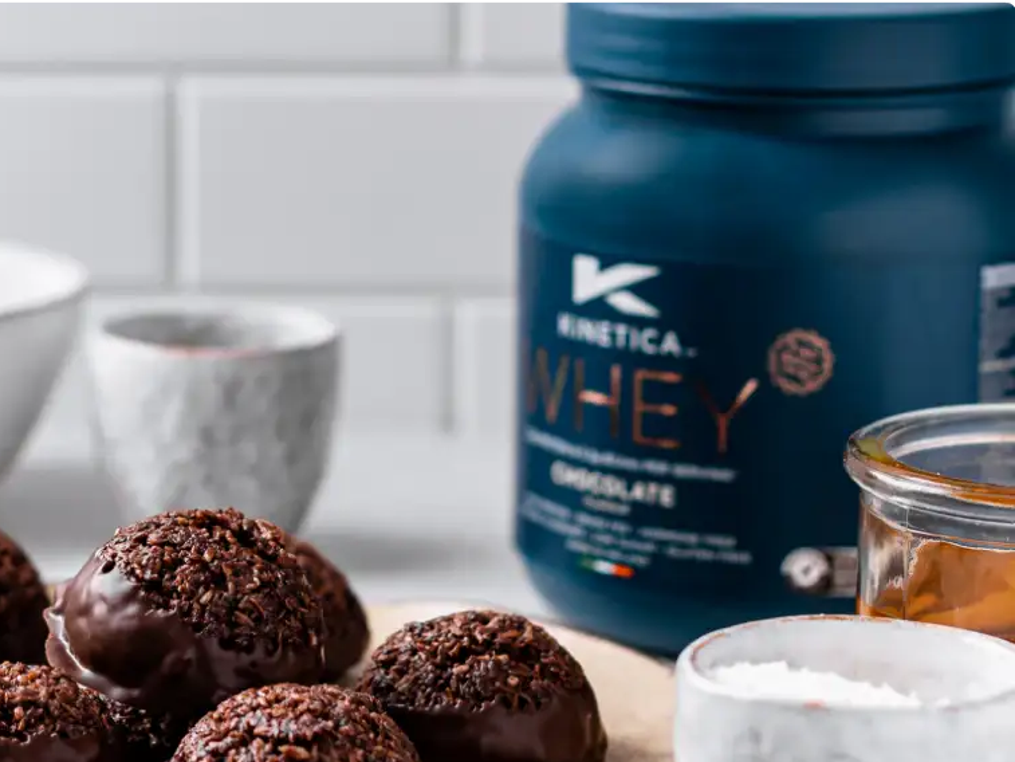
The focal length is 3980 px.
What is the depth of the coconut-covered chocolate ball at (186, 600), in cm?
92.6
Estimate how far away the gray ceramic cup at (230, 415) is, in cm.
110.9
